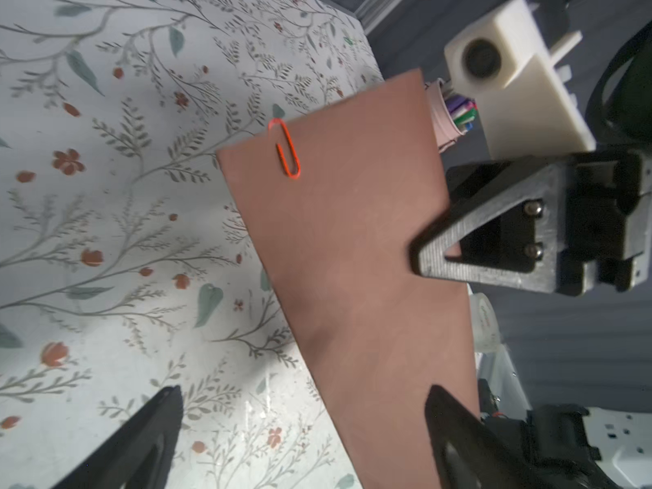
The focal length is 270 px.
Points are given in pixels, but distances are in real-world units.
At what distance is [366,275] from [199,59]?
265 mm

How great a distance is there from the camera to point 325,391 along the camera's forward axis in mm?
139

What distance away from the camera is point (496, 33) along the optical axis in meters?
0.14

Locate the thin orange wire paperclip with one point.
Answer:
[287, 148]

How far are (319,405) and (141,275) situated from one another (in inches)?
7.46

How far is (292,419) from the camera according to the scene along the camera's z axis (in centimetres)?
23.4

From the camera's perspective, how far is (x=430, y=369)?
0.17 meters

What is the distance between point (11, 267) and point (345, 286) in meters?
0.18

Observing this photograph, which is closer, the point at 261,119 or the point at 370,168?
the point at 370,168

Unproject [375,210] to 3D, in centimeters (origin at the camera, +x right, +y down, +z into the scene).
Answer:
(2.3, -1.6, 13.7)

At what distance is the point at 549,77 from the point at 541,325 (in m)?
0.69

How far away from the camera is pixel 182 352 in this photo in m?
0.18

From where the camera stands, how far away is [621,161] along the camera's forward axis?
5.75 inches

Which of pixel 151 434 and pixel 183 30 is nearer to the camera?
pixel 151 434

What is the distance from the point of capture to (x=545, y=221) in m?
0.15

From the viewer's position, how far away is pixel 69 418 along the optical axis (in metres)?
0.14

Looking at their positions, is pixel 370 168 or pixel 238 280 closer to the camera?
pixel 370 168

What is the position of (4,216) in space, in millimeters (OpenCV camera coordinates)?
(-178, -15, 135)
